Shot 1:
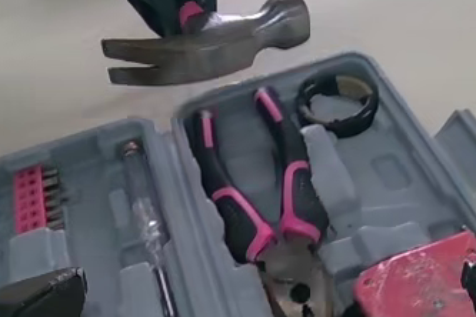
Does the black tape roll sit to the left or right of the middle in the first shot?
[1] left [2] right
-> 2
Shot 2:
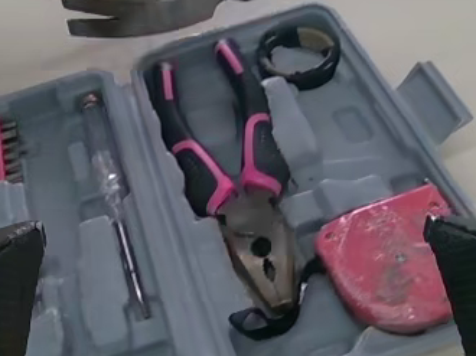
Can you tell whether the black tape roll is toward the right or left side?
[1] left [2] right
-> 2
